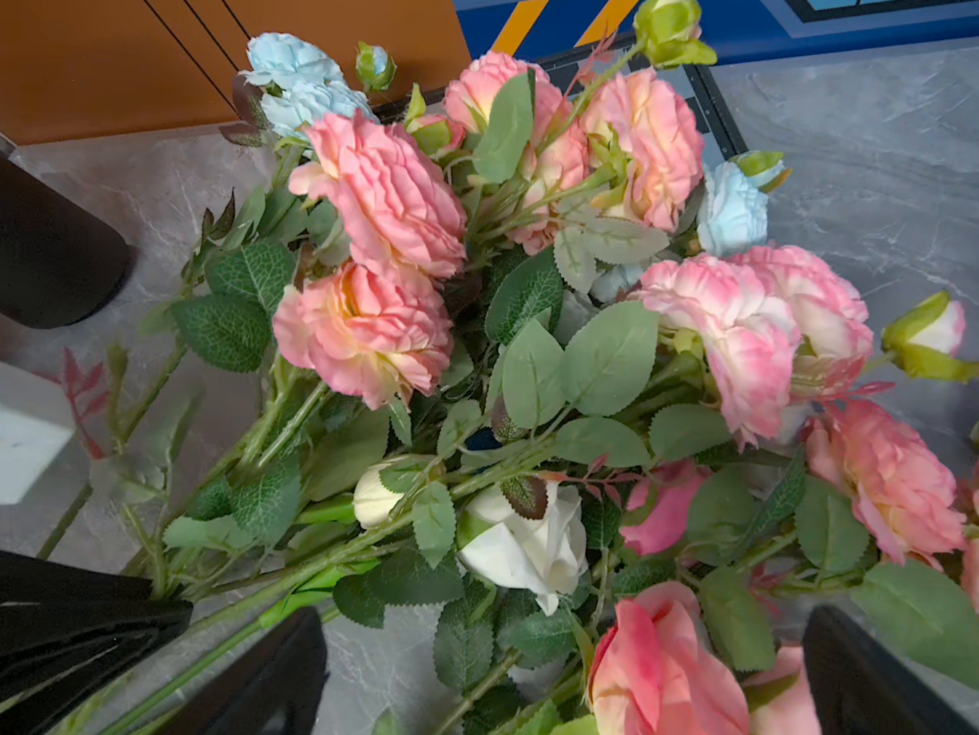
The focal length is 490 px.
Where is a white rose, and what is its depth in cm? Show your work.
Pixel: (528, 553)
Endpoints: (472, 500), (586, 566)
Span in pixels = sqrt((586 - 472)**2 + (566 - 500)**2) = 132 px
Actual span ~ 5.6 cm
Depth = focal length * actual span / span in pixels = 490 * 5.6 / 132 = 20.8 cm
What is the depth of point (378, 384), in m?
0.166
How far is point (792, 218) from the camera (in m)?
0.327
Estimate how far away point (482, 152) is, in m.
0.181
